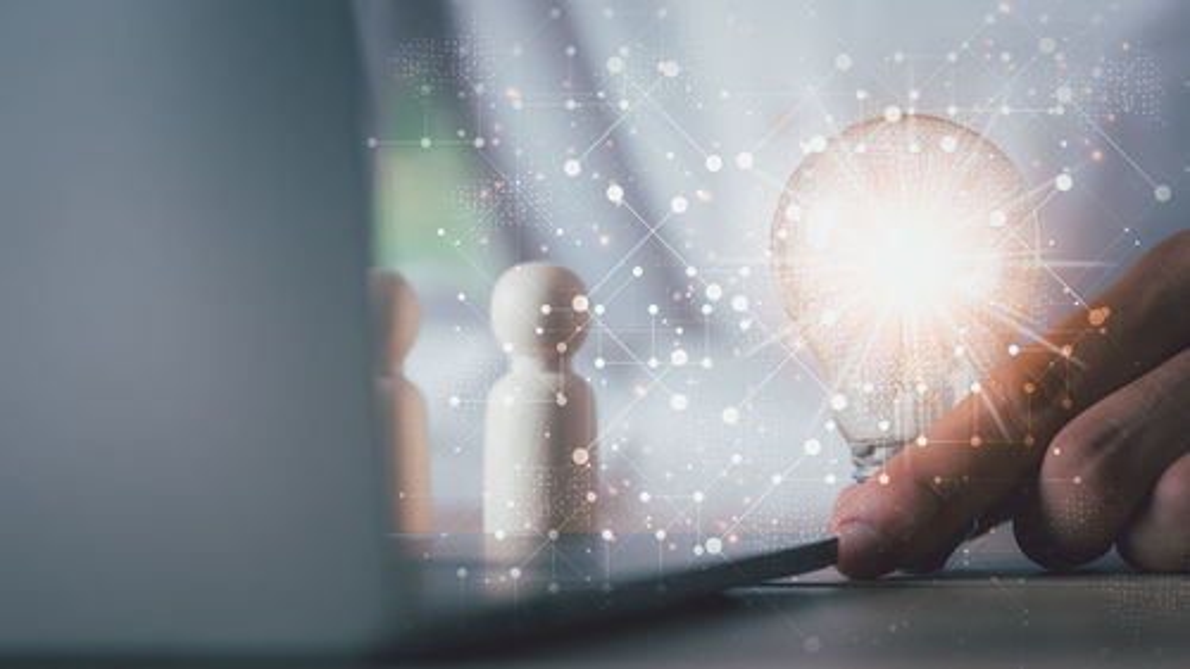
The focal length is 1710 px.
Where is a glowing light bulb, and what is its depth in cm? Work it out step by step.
Pixel: (903, 272)
Edges: (874, 472), (917, 115)
Span in pixels = √((917 - 874)² + (472 - 115)²) = 360 px
True span ≈ 8.4 cm
Depth = focal length × true span / span in pixels = 1710 × 8.4 / 360 = 39.9 cm
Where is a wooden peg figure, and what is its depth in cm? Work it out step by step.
Pixel: (539, 408)
Edges: (539, 534), (541, 263)
Span in pixels = √((541 - 539)² + (534 - 263)²) = 271 px
True span ≈ 5.3 cm
Depth = focal length × true span / span in pixels = 1710 × 5.3 / 271 = 33.4 cm
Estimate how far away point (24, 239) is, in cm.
18.4
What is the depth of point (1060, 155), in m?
0.409
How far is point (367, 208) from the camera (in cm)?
18.1
